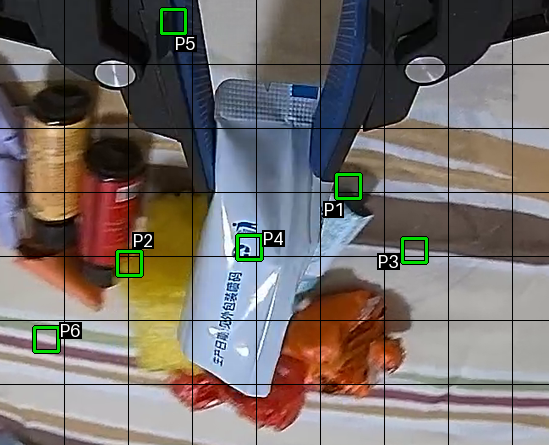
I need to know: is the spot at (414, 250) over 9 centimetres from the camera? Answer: Yes.
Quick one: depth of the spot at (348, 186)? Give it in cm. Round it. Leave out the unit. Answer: 20
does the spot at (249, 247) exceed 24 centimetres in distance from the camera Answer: No.
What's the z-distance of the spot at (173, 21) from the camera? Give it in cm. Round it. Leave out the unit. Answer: 8
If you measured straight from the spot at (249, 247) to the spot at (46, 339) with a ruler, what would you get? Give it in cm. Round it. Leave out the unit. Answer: 23
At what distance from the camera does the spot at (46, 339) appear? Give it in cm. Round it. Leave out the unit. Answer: 30
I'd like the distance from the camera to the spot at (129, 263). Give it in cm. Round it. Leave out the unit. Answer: 19
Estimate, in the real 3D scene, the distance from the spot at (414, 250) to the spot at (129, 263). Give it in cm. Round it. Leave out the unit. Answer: 12
